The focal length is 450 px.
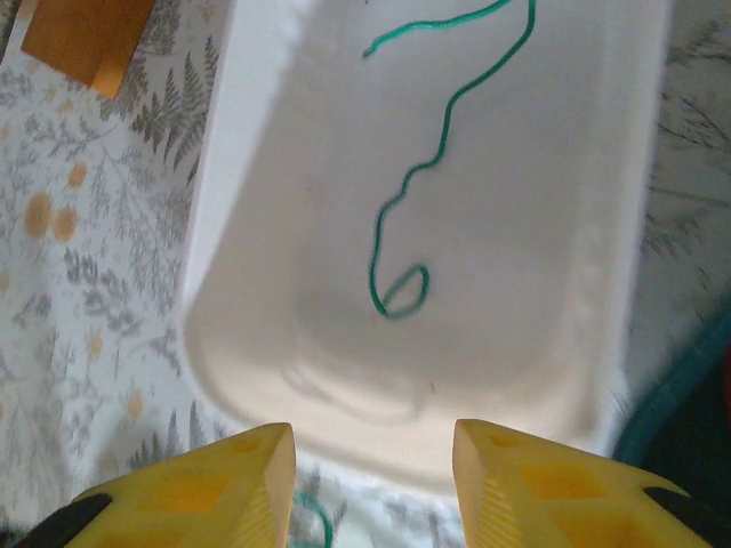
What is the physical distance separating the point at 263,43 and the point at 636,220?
17.5 cm

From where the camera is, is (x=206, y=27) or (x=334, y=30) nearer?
(x=334, y=30)

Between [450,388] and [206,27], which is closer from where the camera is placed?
[450,388]

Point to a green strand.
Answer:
(374,263)

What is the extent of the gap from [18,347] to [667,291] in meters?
0.434

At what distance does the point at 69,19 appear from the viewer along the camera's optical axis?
0.340 metres

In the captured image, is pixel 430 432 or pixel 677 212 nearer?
pixel 677 212

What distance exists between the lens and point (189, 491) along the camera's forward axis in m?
0.072

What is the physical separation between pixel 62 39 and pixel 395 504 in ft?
1.326

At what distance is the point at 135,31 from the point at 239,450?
356mm

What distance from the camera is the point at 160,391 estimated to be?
10.81 inches

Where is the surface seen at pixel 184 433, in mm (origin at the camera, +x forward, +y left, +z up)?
(262, 109, -94)

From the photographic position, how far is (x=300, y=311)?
0.231m

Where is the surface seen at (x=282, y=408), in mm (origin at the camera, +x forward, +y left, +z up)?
(176, 34, -53)

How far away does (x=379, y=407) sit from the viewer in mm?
209

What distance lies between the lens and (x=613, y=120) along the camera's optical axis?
17.2 cm

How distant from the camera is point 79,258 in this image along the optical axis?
0.327 meters

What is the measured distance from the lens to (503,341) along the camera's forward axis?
0.613 ft
